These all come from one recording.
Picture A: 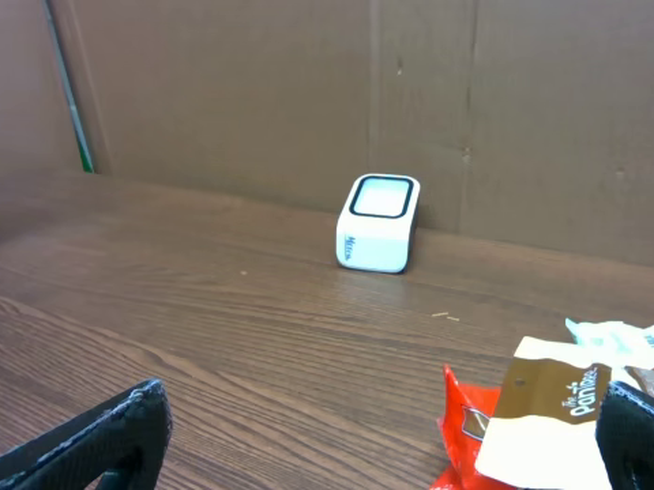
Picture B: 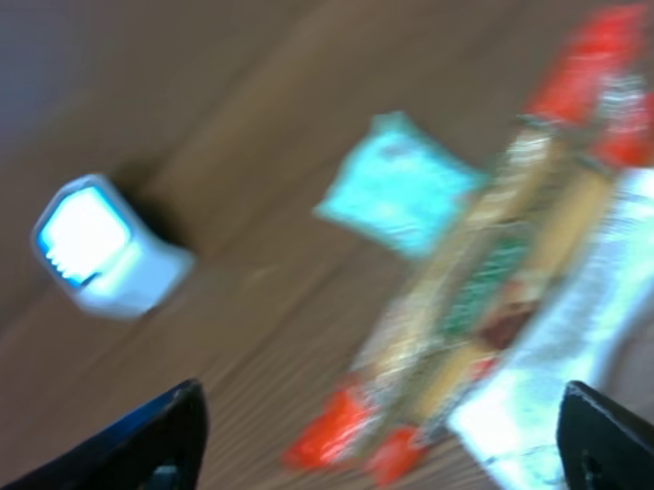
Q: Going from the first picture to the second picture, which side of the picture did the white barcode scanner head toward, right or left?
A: left
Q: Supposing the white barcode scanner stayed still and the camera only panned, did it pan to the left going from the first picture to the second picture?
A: no
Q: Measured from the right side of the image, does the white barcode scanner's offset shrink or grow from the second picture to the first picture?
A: shrink
